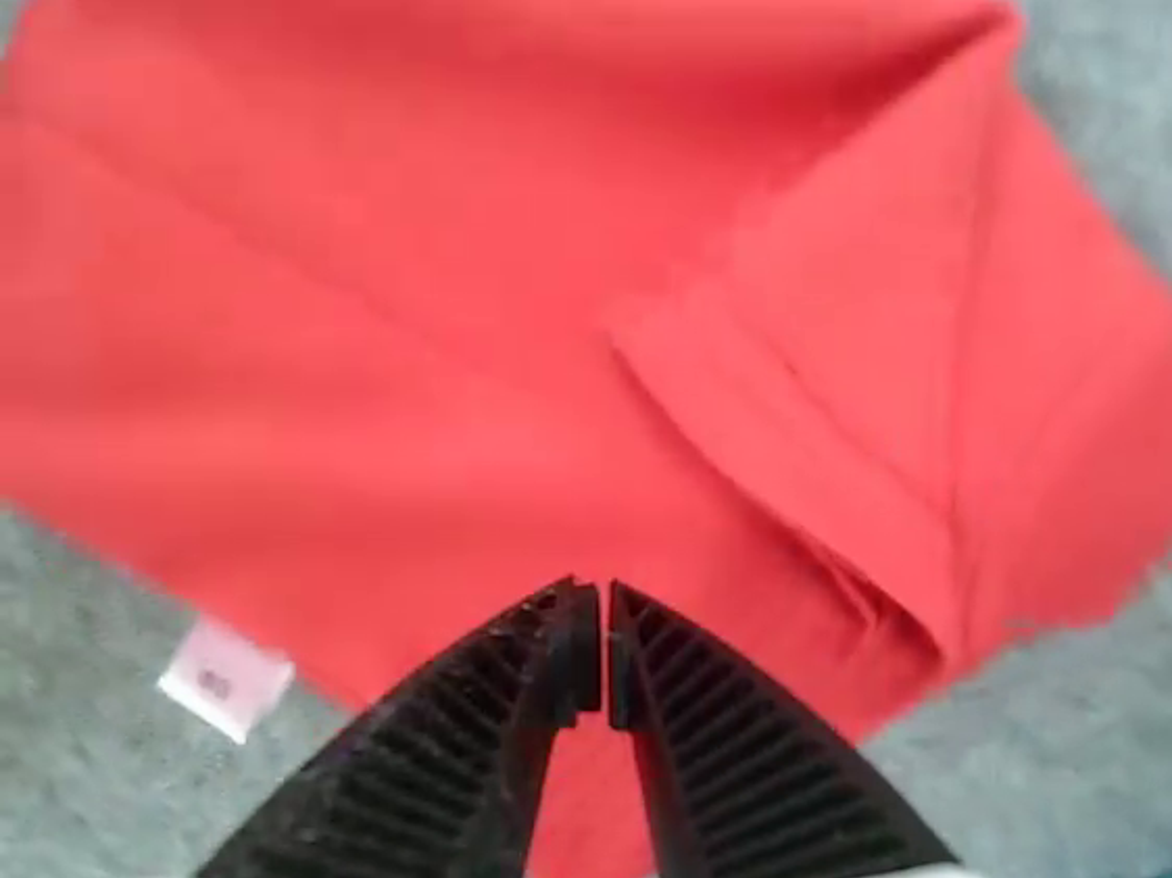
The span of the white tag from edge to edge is 2.2 cm.
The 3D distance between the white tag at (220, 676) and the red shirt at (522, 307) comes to 9.5 cm.
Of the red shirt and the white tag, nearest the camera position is the red shirt.
